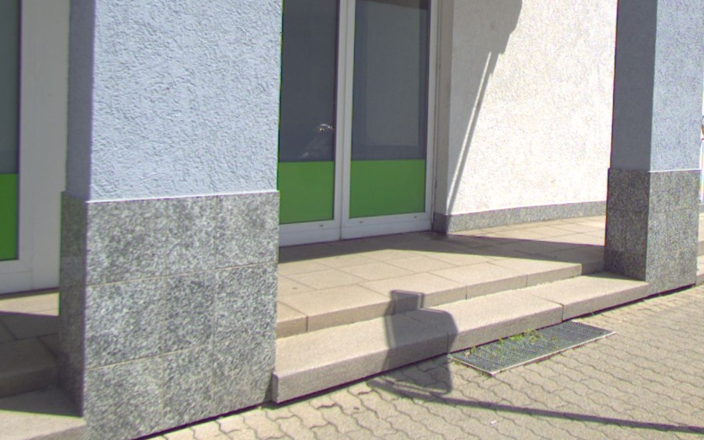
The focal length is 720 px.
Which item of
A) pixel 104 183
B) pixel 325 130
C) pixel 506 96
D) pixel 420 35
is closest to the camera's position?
pixel 104 183

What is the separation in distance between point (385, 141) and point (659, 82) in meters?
2.27

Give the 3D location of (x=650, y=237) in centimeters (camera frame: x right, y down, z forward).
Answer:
(224, 13, 526)

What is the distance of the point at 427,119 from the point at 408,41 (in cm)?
68

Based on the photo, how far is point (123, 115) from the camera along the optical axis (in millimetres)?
2850

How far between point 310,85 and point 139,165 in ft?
9.34

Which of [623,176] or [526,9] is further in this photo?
[526,9]

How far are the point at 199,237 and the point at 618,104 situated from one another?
3258 millimetres

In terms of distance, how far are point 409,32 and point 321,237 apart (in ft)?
6.09

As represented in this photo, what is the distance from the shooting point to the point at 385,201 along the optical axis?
6.17 metres

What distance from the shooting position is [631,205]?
5.36 metres

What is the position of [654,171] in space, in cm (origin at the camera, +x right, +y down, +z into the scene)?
(227, -34, 520)

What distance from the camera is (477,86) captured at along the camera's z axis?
6443 millimetres

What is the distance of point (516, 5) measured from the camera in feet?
21.6

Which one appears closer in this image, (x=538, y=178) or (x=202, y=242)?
(x=202, y=242)

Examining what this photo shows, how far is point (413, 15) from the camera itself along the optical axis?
6.14 metres

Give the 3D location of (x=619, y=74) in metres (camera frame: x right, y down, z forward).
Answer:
(2.07, -1.07, 5.32)

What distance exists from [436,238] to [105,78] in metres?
3.75

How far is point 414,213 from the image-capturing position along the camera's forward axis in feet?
21.0

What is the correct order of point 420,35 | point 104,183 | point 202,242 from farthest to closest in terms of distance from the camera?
1. point 420,35
2. point 202,242
3. point 104,183

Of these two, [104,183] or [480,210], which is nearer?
[104,183]

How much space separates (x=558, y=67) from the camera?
7111 mm

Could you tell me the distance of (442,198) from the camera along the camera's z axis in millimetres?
6462
